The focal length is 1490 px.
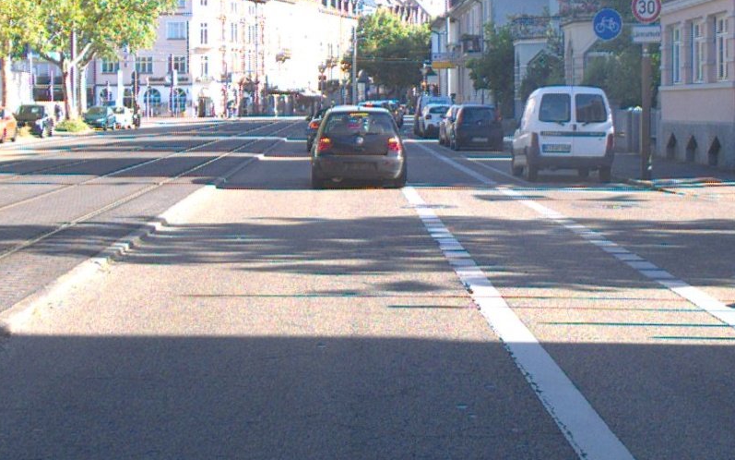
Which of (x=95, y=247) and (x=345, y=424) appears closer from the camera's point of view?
(x=345, y=424)

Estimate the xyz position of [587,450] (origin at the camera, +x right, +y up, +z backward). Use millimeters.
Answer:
(989, -937, -6769)

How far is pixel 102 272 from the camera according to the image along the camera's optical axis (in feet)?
43.8

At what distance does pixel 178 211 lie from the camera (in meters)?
19.8

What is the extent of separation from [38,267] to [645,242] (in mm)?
6746

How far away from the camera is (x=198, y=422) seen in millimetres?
7295

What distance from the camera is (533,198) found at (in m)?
23.5

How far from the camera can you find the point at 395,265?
13957 mm

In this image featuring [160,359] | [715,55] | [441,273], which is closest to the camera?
[160,359]

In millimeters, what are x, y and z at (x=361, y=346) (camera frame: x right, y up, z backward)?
(-38, -693, -9445)

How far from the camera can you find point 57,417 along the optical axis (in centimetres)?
735

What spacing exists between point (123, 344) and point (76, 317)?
119 cm

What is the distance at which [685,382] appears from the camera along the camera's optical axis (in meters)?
8.37

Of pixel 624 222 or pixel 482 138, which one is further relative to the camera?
pixel 482 138

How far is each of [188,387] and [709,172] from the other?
2323 centimetres

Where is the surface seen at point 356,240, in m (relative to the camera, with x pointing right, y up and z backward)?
(-0.12, -0.11, -16.35)

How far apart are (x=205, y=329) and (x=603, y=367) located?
9.04 ft

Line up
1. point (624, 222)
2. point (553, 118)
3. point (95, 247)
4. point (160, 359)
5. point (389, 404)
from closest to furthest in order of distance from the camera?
point (389, 404) → point (160, 359) → point (95, 247) → point (624, 222) → point (553, 118)

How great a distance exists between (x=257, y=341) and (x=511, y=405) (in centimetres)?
240

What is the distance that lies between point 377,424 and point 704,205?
1561 centimetres

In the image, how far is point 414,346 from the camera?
373 inches

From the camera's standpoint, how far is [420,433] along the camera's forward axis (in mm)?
7065

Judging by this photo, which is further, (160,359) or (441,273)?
(441,273)
